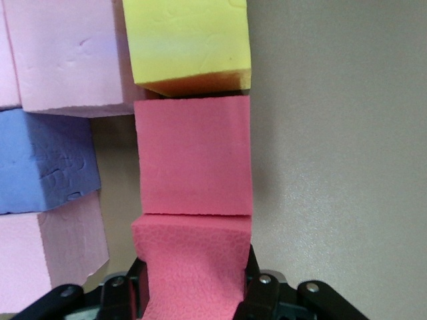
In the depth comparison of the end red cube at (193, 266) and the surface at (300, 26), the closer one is the end red cube at (193, 266).
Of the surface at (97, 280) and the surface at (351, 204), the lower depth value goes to the surface at (351, 204).
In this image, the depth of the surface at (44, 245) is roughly 6 inches.
